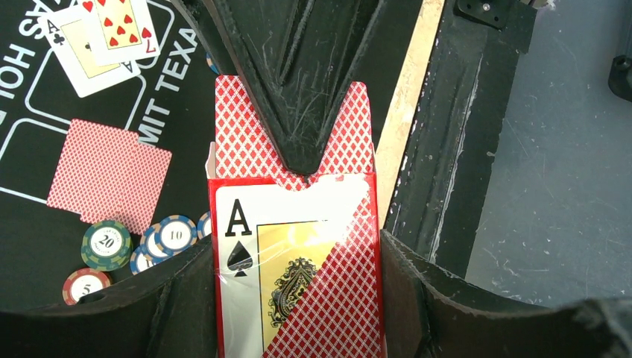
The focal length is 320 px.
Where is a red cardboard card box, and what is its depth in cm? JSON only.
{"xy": [296, 242], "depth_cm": 11.8}
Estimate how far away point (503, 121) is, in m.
0.40
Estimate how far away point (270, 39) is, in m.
0.11
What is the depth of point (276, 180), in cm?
12.0
